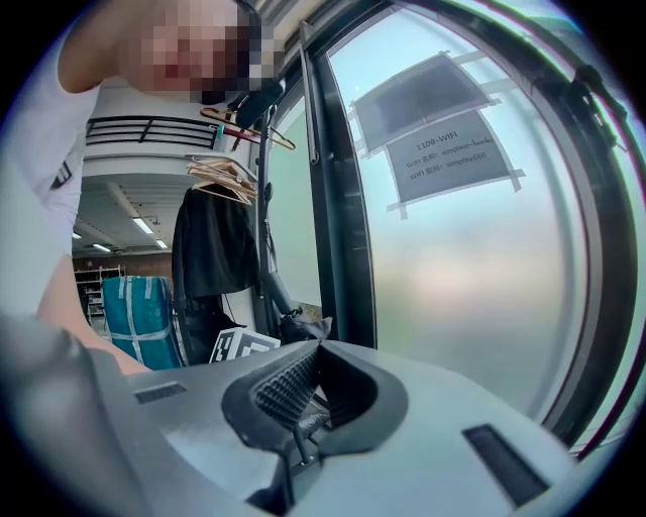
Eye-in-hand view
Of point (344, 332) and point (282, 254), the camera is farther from point (282, 254).
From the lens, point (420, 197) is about 34.7 centimeters away.
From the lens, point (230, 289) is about 78.6 centimeters away.
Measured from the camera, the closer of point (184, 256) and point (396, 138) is point (396, 138).
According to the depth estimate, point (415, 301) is 37.6 centimeters from the camera.
